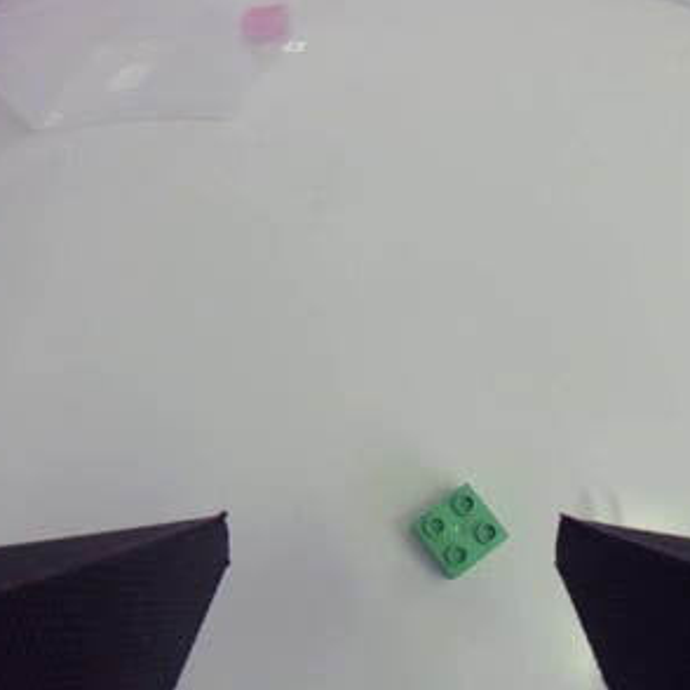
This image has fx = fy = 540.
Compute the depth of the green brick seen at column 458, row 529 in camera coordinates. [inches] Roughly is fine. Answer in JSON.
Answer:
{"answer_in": 9}
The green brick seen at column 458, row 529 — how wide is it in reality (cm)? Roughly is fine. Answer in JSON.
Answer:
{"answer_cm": 3}
